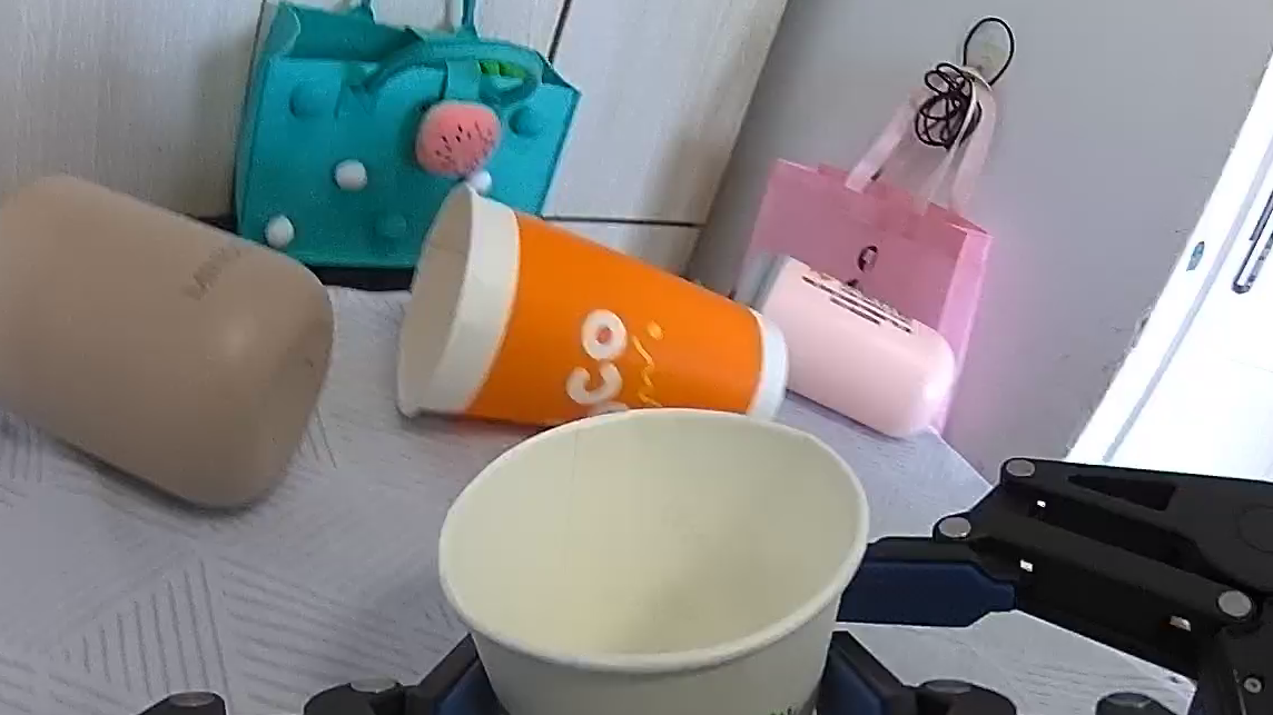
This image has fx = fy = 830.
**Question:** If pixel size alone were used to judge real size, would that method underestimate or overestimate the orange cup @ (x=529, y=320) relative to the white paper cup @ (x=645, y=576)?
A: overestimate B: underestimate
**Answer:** B

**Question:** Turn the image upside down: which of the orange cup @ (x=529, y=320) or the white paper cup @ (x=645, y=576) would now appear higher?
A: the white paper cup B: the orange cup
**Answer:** A

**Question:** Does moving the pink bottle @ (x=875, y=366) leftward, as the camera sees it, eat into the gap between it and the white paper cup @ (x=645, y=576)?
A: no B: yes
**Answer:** B

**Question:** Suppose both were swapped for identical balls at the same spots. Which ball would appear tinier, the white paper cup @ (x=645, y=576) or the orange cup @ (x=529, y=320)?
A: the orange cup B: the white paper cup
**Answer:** A

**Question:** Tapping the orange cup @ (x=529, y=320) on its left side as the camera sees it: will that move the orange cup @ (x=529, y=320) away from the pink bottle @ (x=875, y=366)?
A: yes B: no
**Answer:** B

